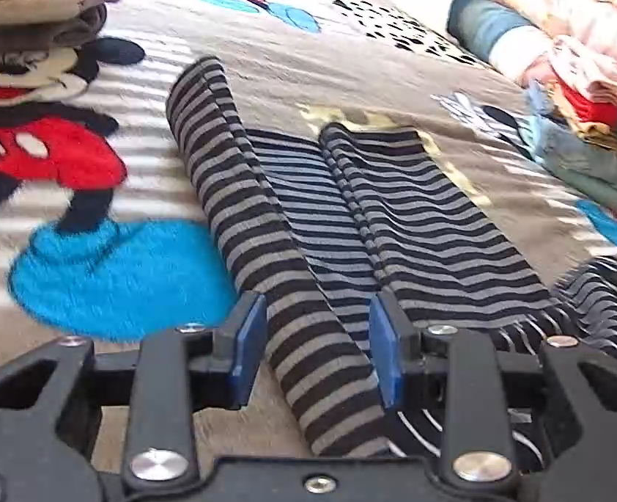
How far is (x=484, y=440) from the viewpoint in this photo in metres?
0.068

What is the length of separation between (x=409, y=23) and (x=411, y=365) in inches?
40.32

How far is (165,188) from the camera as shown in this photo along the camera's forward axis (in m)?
0.298

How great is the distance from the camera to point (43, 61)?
1.159ft

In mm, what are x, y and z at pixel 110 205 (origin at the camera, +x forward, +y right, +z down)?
(268, -102, -22)

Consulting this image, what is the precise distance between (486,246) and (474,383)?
26.9 centimetres

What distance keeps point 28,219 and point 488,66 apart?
0.907m

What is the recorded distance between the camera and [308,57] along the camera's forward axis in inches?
22.28

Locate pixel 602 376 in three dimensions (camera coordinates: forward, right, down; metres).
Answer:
(0.084, 0.051, 0.023)

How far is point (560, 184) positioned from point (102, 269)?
0.512m

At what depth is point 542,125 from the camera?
22.66 inches

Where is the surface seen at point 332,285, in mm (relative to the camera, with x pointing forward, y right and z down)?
(270, 12, 17)

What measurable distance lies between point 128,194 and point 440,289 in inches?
6.79

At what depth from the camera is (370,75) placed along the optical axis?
1.974ft

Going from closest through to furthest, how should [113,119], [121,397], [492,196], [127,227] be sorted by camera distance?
[121,397] → [127,227] → [113,119] → [492,196]

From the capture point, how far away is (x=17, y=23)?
333mm

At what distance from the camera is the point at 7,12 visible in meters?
0.317

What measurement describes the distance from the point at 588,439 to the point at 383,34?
2.729ft

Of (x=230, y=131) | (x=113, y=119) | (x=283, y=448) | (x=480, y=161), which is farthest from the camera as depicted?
(x=480, y=161)

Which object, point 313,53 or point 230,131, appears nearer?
point 230,131

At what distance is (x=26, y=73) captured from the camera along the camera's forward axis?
0.332 metres

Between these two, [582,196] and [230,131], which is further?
[582,196]

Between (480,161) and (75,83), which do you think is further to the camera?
(480,161)
